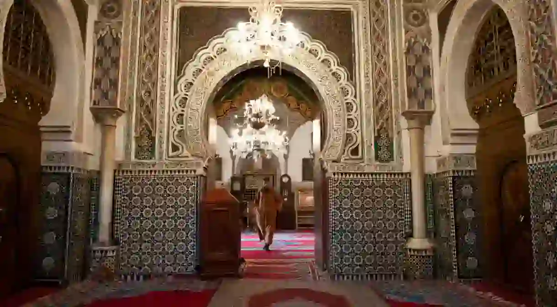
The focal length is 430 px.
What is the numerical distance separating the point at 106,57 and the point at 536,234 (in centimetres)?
386

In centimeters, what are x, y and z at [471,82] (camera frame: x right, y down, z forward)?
(176, -65, 396)

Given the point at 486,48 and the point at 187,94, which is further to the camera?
the point at 187,94

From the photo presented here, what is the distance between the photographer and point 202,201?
14.3ft

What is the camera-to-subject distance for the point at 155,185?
14.1 feet

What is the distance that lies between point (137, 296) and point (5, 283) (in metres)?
0.97

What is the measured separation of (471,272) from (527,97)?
1.81 m

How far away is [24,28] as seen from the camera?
3.47m

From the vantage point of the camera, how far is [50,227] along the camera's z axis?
12.2 ft

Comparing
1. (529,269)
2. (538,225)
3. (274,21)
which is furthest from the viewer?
(274,21)

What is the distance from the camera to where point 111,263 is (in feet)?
13.3

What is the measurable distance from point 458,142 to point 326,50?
1646 mm

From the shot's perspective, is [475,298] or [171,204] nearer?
[475,298]

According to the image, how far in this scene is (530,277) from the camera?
10.6 feet

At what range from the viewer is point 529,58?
274 cm

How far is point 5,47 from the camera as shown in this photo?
321 cm

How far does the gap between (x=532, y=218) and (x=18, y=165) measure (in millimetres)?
3728

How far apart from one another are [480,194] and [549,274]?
1374 millimetres

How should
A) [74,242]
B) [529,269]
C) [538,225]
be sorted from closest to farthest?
[538,225] → [529,269] → [74,242]

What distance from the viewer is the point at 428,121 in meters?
4.26

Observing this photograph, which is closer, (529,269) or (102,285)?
(529,269)

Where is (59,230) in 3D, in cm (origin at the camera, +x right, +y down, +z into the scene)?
(-188, 66, 372)

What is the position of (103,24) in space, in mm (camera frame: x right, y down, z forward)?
(-1715, -1265, 4258)
